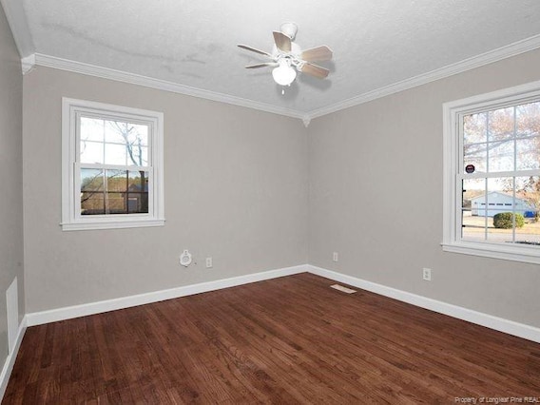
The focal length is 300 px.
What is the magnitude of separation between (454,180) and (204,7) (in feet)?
9.59

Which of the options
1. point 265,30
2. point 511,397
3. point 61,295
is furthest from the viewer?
point 61,295

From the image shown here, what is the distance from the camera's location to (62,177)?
3179 mm

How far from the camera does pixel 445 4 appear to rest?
6.98 feet

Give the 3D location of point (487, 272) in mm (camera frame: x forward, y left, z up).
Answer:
(2901, -2169, -696)

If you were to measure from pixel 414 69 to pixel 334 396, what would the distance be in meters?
3.21

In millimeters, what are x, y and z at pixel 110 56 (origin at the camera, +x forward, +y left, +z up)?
(3045, 1581, 1454)

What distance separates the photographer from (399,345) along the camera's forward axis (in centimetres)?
254

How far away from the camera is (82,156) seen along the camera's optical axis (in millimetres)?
3339

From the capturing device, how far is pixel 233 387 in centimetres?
205

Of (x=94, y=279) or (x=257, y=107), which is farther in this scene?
(x=257, y=107)

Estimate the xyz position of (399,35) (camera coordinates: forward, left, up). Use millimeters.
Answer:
(2557, -1130, 1450)

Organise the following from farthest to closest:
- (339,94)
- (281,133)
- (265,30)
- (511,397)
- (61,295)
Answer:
(281,133) > (339,94) > (61,295) > (265,30) > (511,397)

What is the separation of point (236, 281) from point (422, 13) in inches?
145

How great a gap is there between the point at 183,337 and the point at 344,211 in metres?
2.72

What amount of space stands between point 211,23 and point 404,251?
10.4 feet

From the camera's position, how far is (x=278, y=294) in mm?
3899

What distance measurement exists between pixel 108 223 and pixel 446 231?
3737 mm

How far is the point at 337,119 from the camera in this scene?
4463 mm

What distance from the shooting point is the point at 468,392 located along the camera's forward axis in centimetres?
192

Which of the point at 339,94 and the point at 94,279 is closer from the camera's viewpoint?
the point at 94,279

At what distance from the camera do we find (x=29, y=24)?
251cm
